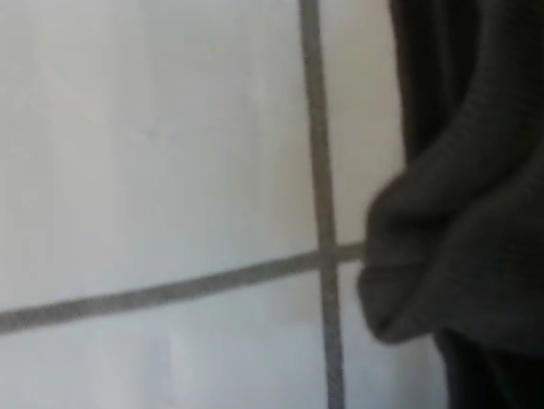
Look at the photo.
In camera coordinates, the surface at <285, 70> has a depth of 10 centimeters.
The distance separating the surface at <516, 383> and the surface at <284, 353> is roughly 3 centimeters.
The camera is separated from the surface at <284, 353> by 11 centimeters.
From where the picture was taken, the surface at <25, 18> is about 9 centimeters away.
The distance between the lens and the surface at <417, 121> is 10 centimeters.
The camera is separated from the surface at <154, 316> by 10 centimeters.
